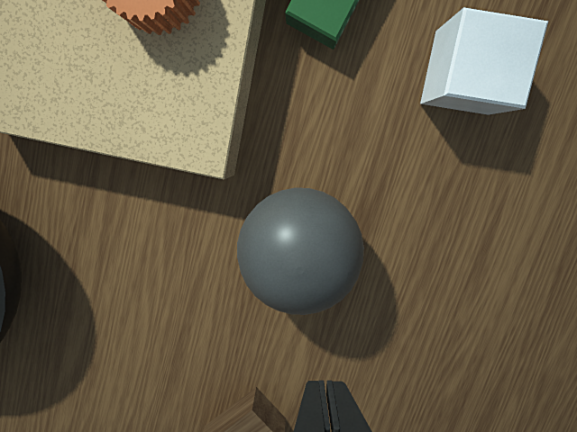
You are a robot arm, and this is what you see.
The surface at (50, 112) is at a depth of 19.6 cm.
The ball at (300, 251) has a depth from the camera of 17.2 cm.
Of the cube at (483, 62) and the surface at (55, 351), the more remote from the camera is the surface at (55, 351).
